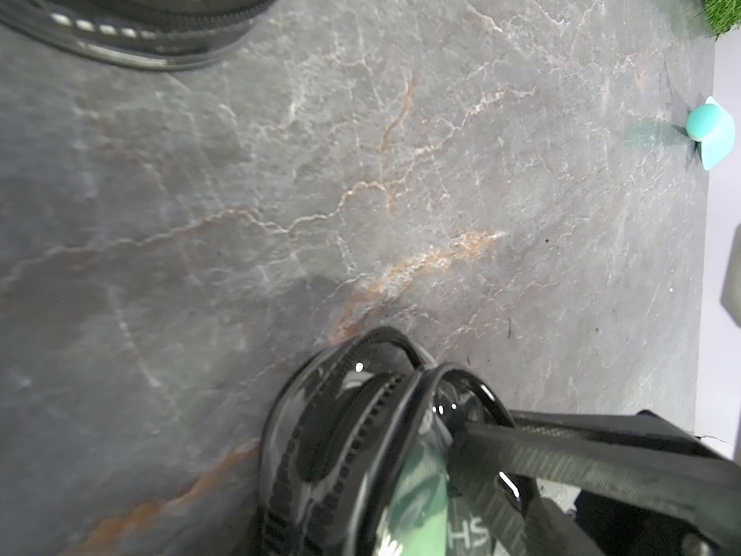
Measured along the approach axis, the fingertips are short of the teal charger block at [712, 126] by 30.2 centimeters.
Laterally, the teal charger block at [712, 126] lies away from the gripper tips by 28.7 centimeters right.
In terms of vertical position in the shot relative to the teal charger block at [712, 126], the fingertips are further down.
